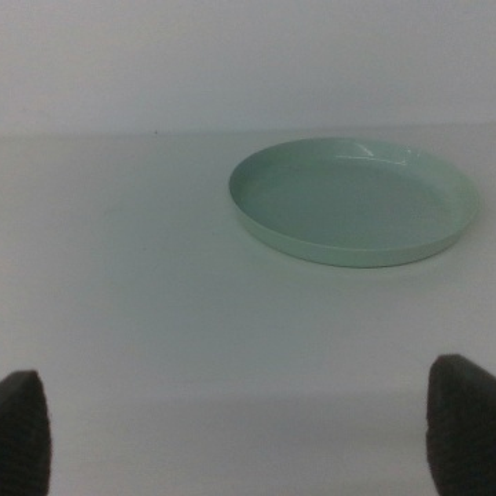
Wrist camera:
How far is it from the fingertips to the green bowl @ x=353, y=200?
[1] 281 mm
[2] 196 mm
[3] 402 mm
3
